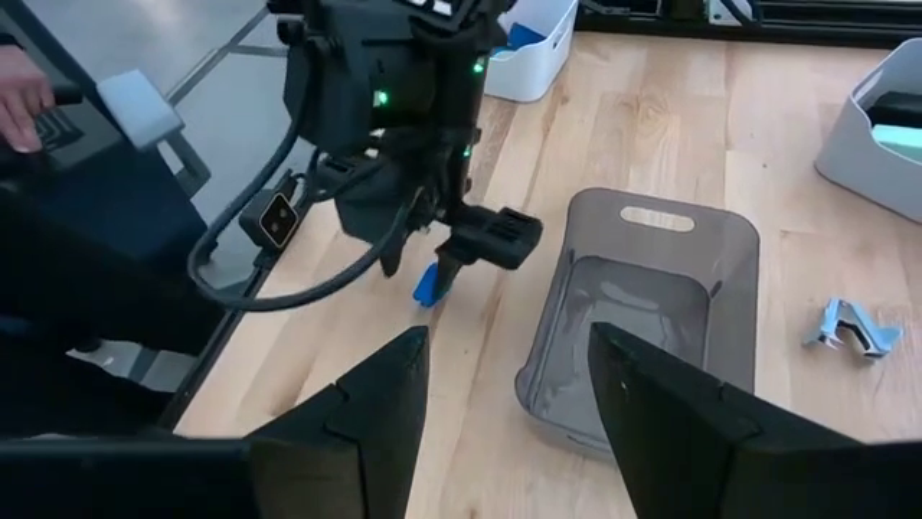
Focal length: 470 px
How far is the stapler @ column 843, row 315 from my fingertips in inches? Just the number.
15.1
